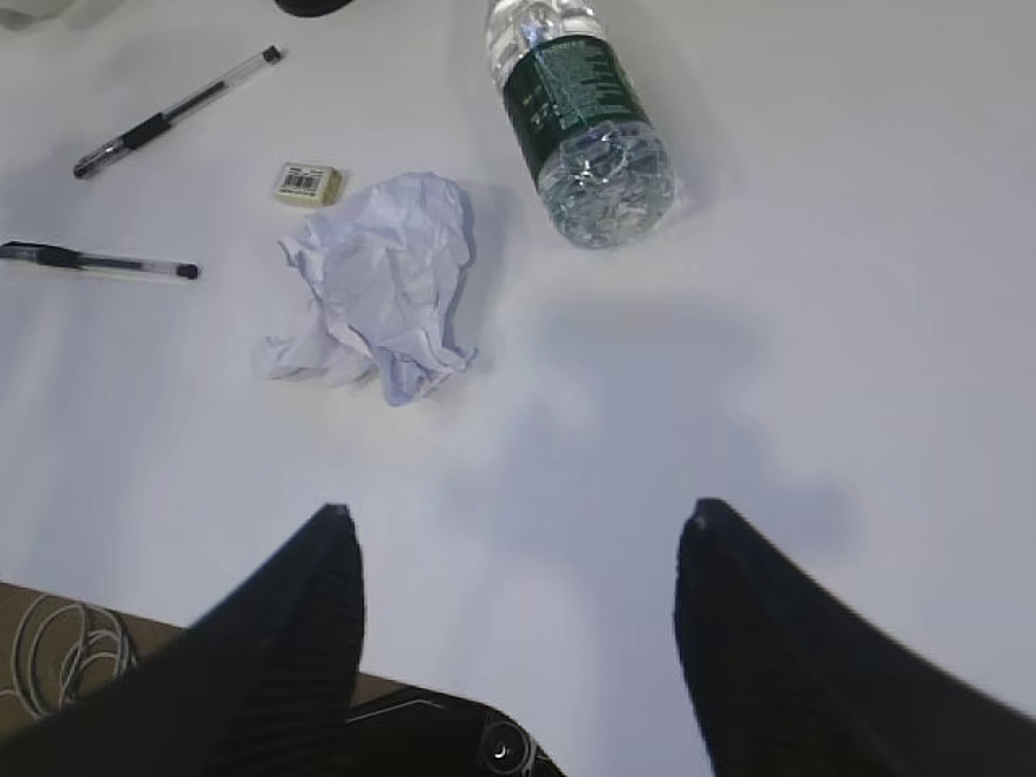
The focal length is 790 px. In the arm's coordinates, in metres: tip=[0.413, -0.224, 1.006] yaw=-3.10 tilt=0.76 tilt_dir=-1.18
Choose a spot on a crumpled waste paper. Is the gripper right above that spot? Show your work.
Crumpled waste paper: at (384, 284)
Going straight down, the gripper lands at: (670, 560)
Error right in the image: about -0.114 m
Error up in the image: about 0.121 m
Image right, in the arm's axes = (cos(yaw), sin(yaw)) = (cos(-3.10), sin(-3.10)) = (-0.999, -0.042)
Image up, in the arm's axes = (-sin(yaw), cos(yaw)) = (0.042, -0.999)
Move = error right * image right + error up * image up = -0.114 * (-0.999, -0.042) + 0.121 * (0.042, -0.999) = (0.119, -0.116) m
New position = tip + move = (0.413, -0.224) + (0.119, -0.116) = (0.532, -0.340) m
Length of the move = sqrt(0.119^2 + (-0.116)^2) = 0.166 m
Lined up (within 0.02 m)? 0.166 >= 0.02, so no
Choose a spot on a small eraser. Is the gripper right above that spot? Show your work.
Small eraser: at (306, 183)
Going straight down, the gripper lands at: (670, 560)
Error right in the image: about -0.187 m
Error up in the image: about 0.205 m
Image right, in the arm's axes = (cos(yaw), sin(yaw)) = (cos(-3.10), sin(-3.10)) = (-0.999, -0.042)
Image up, in the arm's axes = (-sin(yaw), cos(yaw)) = (0.042, -0.999)
Move = error right * image right + error up * image up = -0.187 * (-0.999, -0.042) + 0.205 * (0.042, -0.999) = (0.195, -0.197) m
New position = tip + move = (0.413, -0.224) + (0.195, -0.197) = (0.608, -0.421) m
Length of the move = sqrt(0.195^2 + (-0.197)^2) = 0.277 m
Lined up (within 0.02 m)? 0.277 >= 0.02, so no
